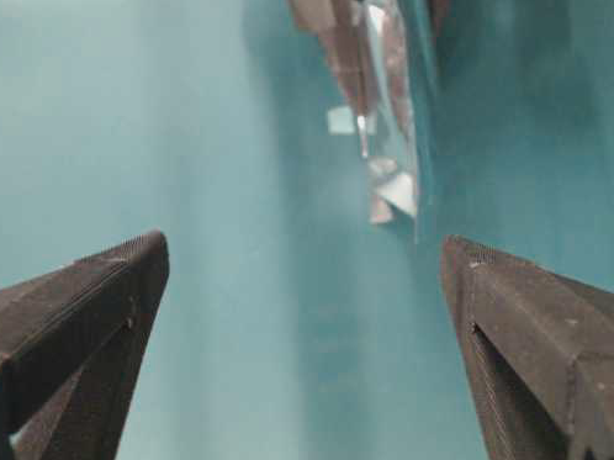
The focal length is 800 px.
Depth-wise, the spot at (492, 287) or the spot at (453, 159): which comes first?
the spot at (492, 287)
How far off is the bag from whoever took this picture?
280 mm
